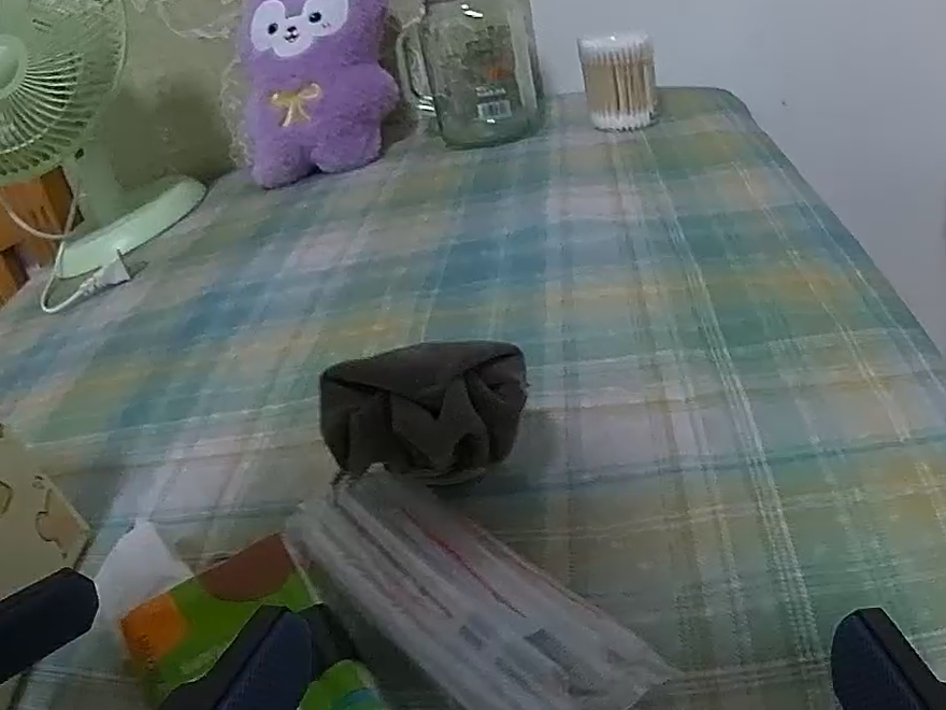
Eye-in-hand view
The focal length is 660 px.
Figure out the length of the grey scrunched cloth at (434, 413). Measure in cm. It's about 5.6 cm long.
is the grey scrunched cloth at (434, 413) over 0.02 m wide Yes.
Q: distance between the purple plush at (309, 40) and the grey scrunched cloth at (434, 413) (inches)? 17.5 in
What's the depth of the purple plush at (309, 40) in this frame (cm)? 43.5 cm from the camera.
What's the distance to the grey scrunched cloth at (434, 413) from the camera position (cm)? Estimated at 16.7 cm.
